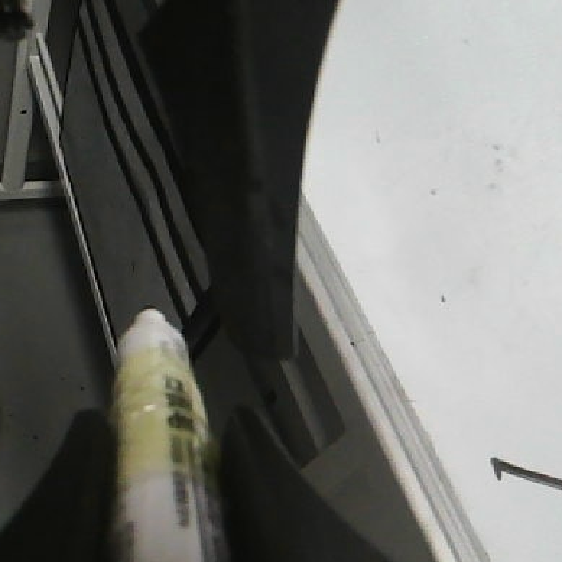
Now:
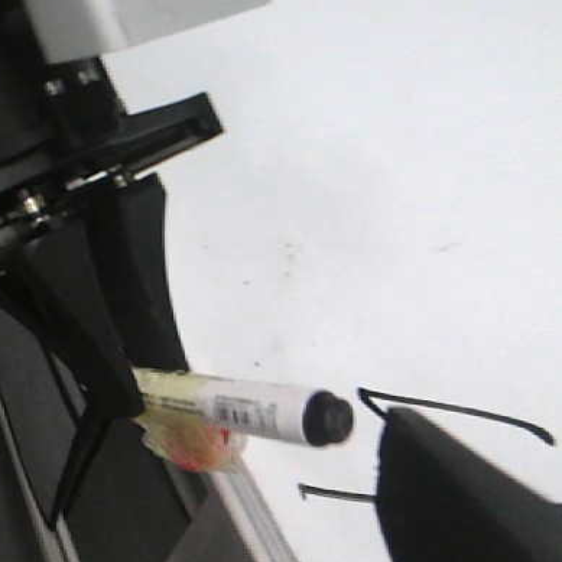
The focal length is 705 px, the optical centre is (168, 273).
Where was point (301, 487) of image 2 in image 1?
[495, 463]
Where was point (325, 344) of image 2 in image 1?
[542, 284]
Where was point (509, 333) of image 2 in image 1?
out of view
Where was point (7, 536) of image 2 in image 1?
[94, 405]
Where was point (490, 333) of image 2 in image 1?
out of view
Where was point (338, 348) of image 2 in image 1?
[561, 291]
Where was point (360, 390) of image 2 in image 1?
out of view
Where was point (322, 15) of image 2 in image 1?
out of view
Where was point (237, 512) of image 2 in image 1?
[406, 481]
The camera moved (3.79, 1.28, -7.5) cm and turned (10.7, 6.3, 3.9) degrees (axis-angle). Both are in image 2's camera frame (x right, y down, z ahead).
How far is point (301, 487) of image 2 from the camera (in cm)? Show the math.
Match in image 1: (495, 463)
Lens distortion: small
Corrected for the turn = (495, 463) rotated by (-10.7, -6.3, -3.9) degrees = (440, 579)
Shift in x = 440 - 301 = 139 px
Pixels from centre = 440 - 168 = 272 px
Depth = (focal length * move right - pixels from centre * move ahead) / shift = (705 * 3.79 - 272 * (-7.5)) / 139 = (2671.95 - (-2040)) / 139 = 4711.95 / 139 = 33.9 cm
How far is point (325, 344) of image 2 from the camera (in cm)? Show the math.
Match in image 1: (542, 284)
Lens distortion: small
Corrected for the turn = (542, 284) rotated by (-10.7, -6.3, -3.9) degrees = (457, 391)
Shift in x = 457 - 325 = 132 px
Pixels from centre = 457 - 168 = 289 px
Depth = (focal length * move right - pixels from centre * move ahead) / shift = (705 * 3.79 - 289 * (-7.5)) / 132 = (2671.95 - (-2167.5)) / 132 = 4839.45 / 132 = 36.7 cm
